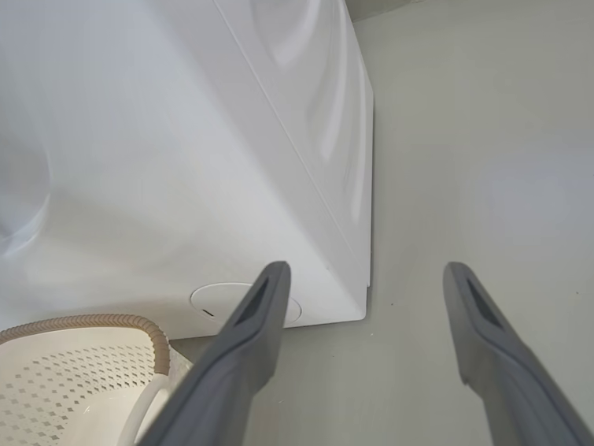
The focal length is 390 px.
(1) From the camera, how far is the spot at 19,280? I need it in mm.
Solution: Maybe 406 mm.
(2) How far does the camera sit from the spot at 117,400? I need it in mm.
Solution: The spot at 117,400 sits about 514 mm away.
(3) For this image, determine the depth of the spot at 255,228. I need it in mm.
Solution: Maybe 290 mm.
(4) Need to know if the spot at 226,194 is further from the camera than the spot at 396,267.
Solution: No
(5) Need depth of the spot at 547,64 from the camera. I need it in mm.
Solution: I'd say 515 mm.
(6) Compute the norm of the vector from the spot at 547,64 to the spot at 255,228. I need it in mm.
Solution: Somewhere around 519 mm.
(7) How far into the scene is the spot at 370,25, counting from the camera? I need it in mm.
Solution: I'd say 820 mm.
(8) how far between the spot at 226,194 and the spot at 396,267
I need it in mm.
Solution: The distance is about 252 mm.
